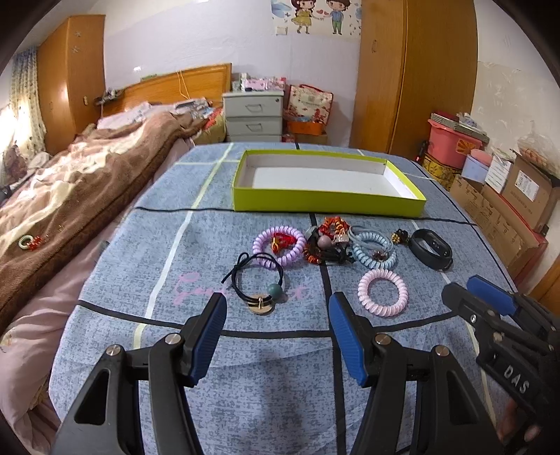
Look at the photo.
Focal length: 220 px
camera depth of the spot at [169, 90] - 135.4 centimetres
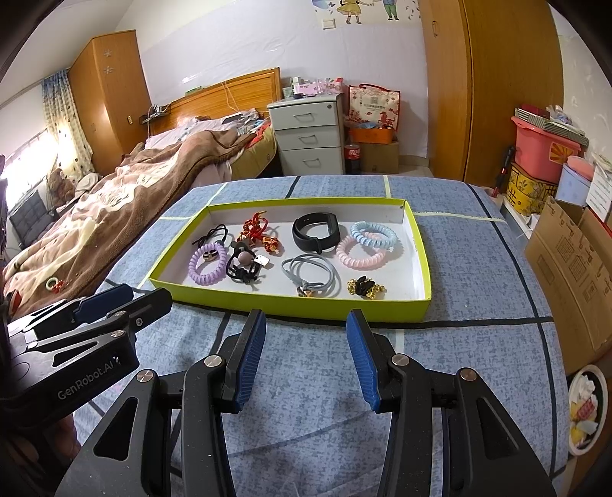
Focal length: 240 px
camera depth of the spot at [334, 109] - 108.2 centimetres
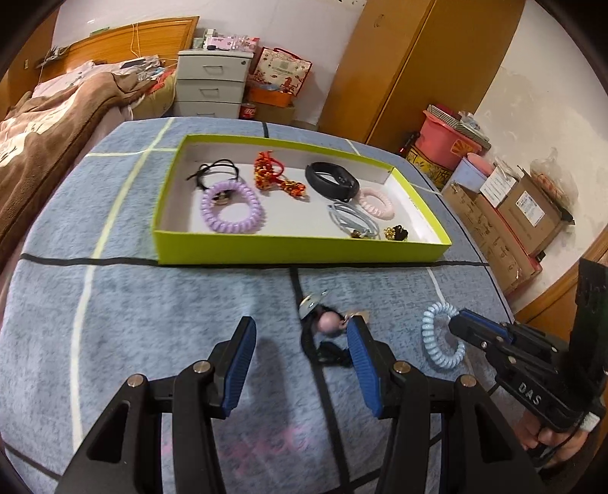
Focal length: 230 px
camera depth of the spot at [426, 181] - 39.7 centimetres
